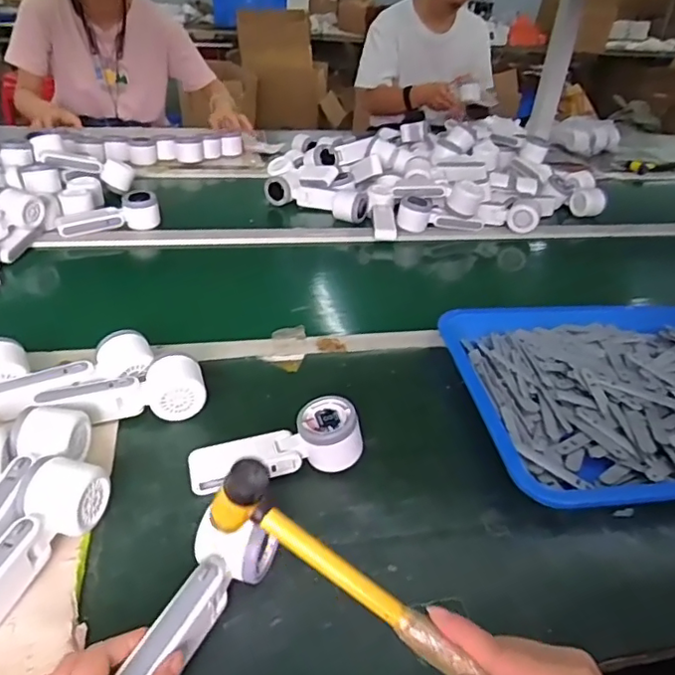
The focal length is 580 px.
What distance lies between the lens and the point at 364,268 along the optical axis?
1.183 metres

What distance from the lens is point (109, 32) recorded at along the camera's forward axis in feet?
5.057

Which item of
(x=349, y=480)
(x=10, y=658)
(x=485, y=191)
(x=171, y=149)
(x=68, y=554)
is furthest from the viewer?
(x=171, y=149)

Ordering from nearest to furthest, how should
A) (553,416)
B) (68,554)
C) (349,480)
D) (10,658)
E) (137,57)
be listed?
(10,658) < (68,554) < (349,480) < (553,416) < (137,57)

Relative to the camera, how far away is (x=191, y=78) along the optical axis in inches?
66.70

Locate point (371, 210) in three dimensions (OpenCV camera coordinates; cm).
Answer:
(6.5, -24.5, 110.5)

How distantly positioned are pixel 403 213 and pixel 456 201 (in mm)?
104

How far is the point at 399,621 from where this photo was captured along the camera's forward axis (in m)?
0.331

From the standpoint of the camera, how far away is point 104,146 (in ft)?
4.169

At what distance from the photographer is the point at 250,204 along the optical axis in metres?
1.453

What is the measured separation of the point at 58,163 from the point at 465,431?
34.91 inches

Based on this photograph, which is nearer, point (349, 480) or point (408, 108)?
point (349, 480)

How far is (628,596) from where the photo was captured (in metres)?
0.494

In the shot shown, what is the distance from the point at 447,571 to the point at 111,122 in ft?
5.395

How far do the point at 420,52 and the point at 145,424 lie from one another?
5.427 ft

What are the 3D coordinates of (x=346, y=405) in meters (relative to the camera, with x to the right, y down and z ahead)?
(0.009, 0.067, 0.574)

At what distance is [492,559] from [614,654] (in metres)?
0.110

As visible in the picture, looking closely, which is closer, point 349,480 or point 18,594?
point 18,594

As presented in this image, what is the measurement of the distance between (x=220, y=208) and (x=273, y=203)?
0.321 meters

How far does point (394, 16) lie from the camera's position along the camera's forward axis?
6.072 feet

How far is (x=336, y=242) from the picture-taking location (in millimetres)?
1064

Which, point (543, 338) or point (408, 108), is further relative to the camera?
point (408, 108)

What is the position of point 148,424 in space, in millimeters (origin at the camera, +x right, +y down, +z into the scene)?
(-203, 94, 618)
